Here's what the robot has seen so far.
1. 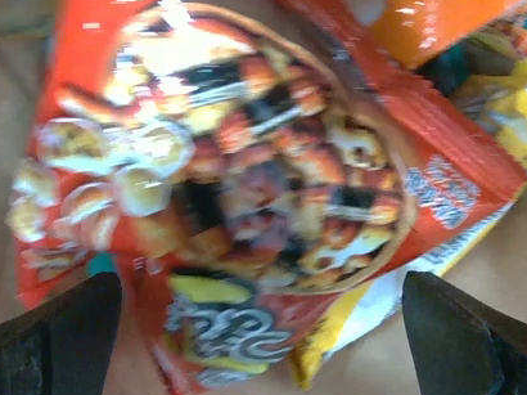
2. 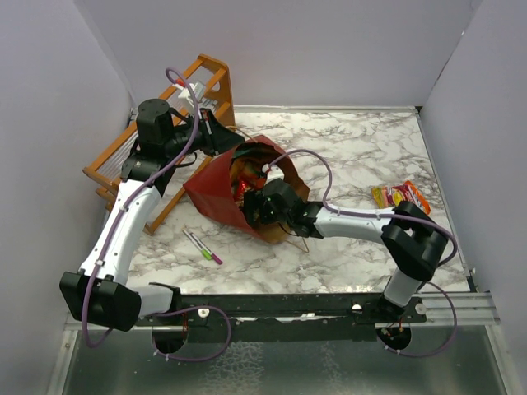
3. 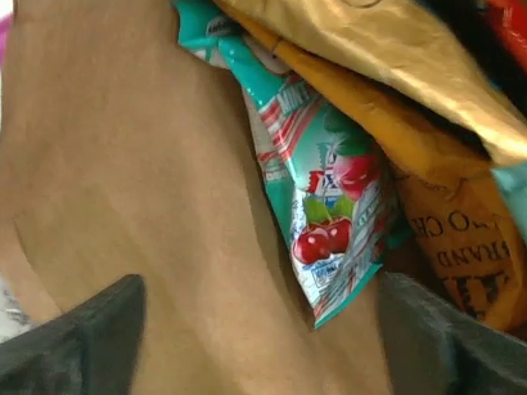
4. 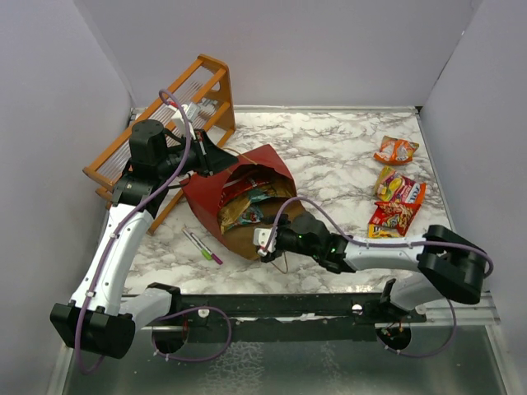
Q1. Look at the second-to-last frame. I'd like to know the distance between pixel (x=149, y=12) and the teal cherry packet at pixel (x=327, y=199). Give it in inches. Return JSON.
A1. {"answer_in": 4.4}

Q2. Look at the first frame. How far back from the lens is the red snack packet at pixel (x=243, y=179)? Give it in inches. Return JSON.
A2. {"answer_in": 4.1}

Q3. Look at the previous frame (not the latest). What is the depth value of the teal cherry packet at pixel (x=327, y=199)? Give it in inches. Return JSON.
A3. {"answer_in": 9.6}

